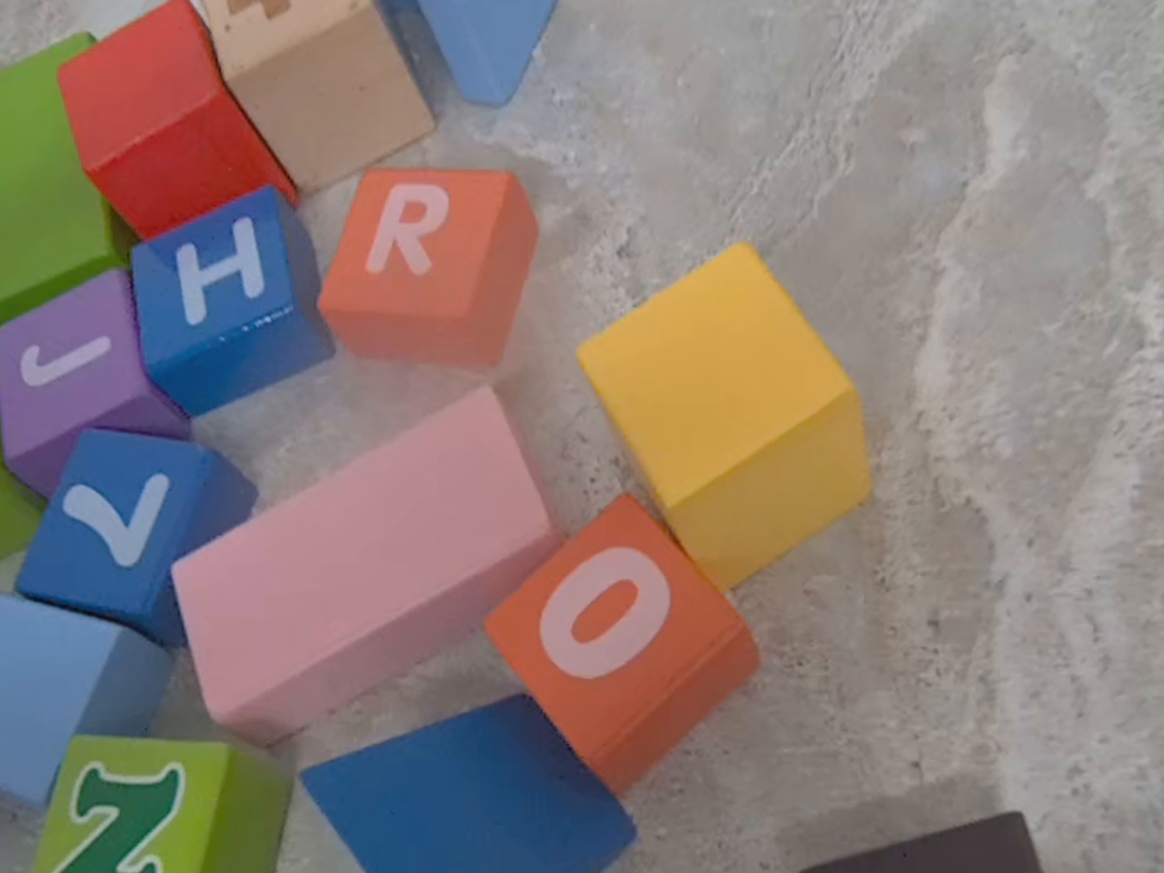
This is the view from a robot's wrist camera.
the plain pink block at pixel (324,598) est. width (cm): 3.3
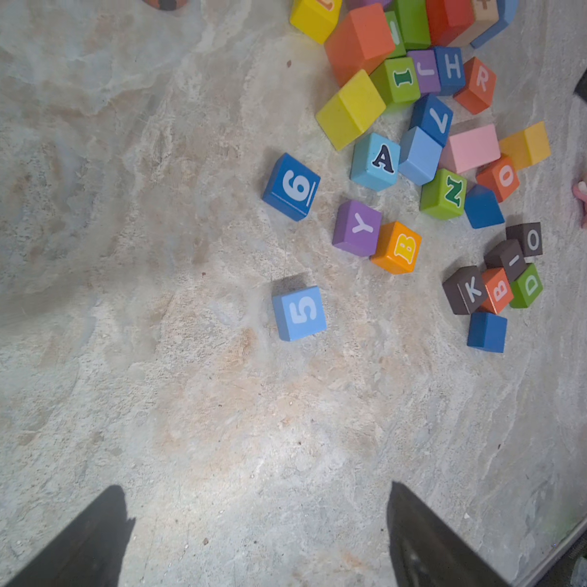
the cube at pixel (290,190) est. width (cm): 3.2
